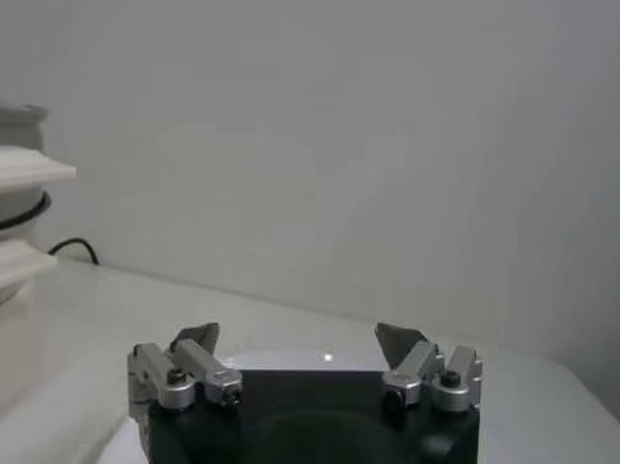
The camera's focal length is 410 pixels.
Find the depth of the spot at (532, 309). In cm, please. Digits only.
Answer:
53.1
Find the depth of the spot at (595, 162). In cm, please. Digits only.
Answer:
48.1
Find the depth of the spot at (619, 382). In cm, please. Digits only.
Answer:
54.1
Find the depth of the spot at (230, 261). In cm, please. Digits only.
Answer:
56.3
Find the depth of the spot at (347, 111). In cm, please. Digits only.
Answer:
49.9
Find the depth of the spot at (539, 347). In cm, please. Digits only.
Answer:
54.2
